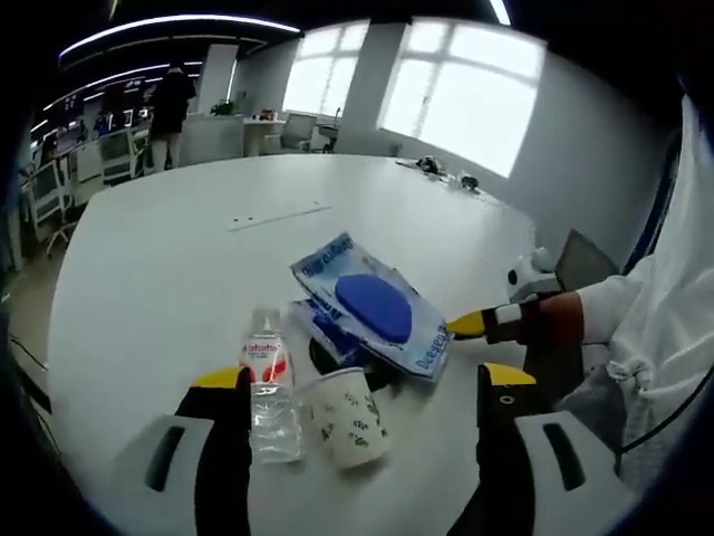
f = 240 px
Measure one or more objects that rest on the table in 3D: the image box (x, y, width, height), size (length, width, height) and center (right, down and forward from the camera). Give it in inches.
white paper cup: [302, 367, 87, 102]; [3.1, 2.0, 2.8]; [-0.5, 5.5, 6.8] in

